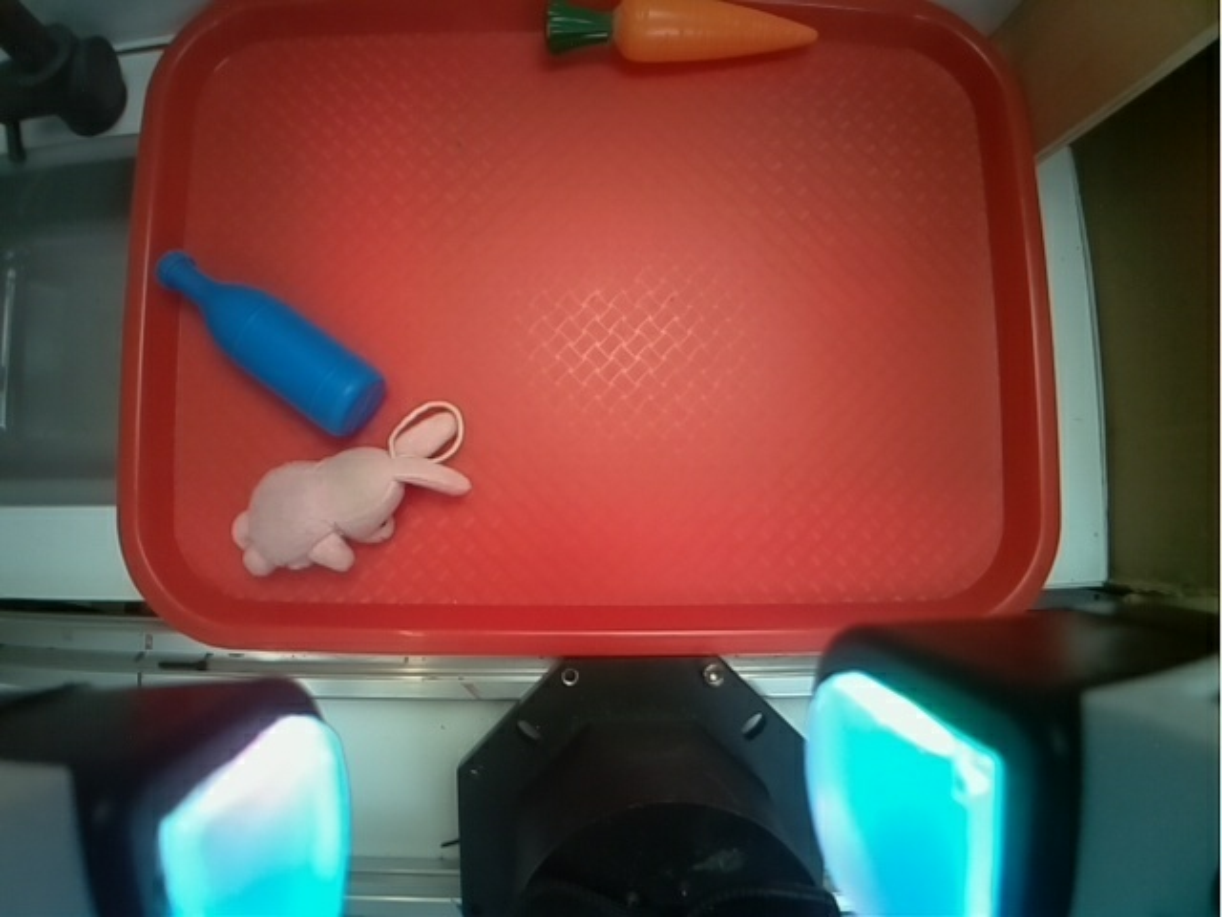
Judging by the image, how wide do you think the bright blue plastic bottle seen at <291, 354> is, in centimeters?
3.2 centimeters.

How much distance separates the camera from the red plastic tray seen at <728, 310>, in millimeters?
286 millimeters.

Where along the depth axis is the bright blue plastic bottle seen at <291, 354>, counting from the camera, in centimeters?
25.1 centimeters.

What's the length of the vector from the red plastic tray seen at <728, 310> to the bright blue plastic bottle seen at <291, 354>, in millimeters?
189 millimeters.

